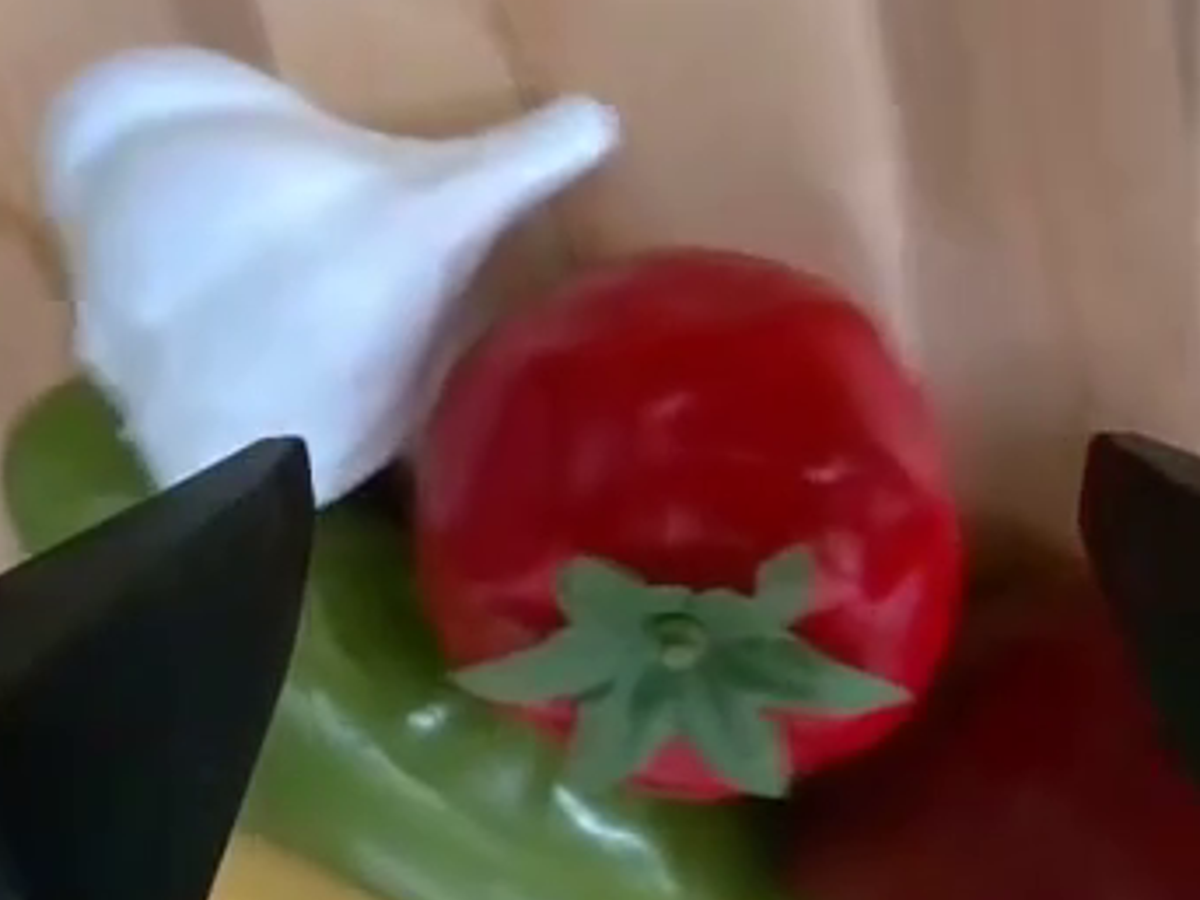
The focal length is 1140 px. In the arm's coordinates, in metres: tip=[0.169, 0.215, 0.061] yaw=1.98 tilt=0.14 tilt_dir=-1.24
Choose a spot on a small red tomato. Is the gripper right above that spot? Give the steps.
Small red tomato: pixel (687, 534)
Going straight down, the gripper lands at: (730, 400)
Offset right in the picture ≈ -0.003 m
Offset up in the picture ≈ -0.013 m
Picture right, in the arm's axes = (cos(yaw), sin(yaw)) = (cos(1.98), sin(1.98)) = (-0.398, 0.917)
Picture up, in the arm's axes = (-sin(yaw), cos(yaw)) = (-0.917, -0.398)
Move = offset right · picture right + offset up · picture up = -0.003 · (-0.398, 0.917) + (-0.013) · (-0.917, -0.398) = (0.013, 0.002) m
Target = tip + move = (0.169, 0.215) + (0.013, 0.002) = (0.182, 0.217) m
Distance to move = √(0.013² + 0.002²) = 0.013 m
Lined up (within 0.02 m)? 0.013 < 0.02, so yes
